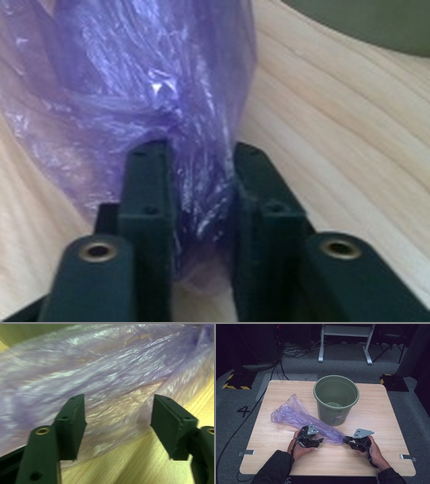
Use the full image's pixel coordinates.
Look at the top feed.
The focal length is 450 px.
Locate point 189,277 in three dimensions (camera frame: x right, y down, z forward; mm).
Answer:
(-5, 22, 87)

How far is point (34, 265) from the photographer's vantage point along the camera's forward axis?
0.10 metres

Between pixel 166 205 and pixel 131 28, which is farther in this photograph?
pixel 131 28

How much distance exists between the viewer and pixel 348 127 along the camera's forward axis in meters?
0.14

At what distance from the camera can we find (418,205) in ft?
0.44

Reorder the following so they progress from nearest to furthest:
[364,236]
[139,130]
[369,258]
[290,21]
1. [369,258]
2. [139,130]
3. [364,236]
4. [290,21]

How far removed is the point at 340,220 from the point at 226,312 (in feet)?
0.15

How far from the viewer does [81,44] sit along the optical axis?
10.3 centimetres

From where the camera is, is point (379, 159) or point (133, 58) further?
point (379, 159)

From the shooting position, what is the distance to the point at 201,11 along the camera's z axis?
9.9 centimetres

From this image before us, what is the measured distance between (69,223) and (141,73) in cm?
3.9

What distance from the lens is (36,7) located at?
0.12 meters

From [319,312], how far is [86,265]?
0.03 metres

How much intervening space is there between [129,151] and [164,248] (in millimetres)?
27

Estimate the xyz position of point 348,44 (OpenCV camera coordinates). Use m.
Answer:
(0.046, -0.041, 0.163)

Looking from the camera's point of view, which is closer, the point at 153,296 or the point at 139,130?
the point at 153,296

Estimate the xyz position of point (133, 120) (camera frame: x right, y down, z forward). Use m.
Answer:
(-0.017, -0.009, 0.094)

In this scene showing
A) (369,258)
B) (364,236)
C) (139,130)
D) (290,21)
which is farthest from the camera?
(290,21)

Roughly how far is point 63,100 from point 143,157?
30 mm

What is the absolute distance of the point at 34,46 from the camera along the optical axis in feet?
0.38

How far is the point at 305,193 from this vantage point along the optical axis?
0.13 m

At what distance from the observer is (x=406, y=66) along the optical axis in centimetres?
16.2
